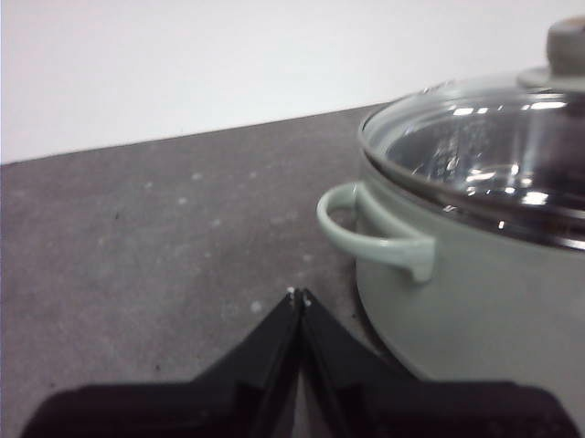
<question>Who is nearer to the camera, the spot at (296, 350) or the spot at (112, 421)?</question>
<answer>spot at (112, 421)</answer>
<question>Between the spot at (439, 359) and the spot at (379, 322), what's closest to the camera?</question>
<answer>spot at (439, 359)</answer>
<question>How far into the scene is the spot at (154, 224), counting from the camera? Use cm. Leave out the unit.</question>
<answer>47.8</answer>
